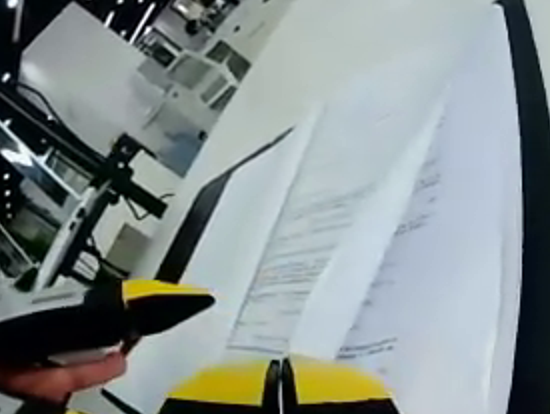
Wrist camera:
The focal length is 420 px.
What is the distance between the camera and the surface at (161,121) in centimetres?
416

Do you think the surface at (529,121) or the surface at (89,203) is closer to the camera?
surface at (529,121)

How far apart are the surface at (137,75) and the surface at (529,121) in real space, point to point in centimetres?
409

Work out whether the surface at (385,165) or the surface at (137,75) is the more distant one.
surface at (137,75)

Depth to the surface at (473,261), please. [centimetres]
15

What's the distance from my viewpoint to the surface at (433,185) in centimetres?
20

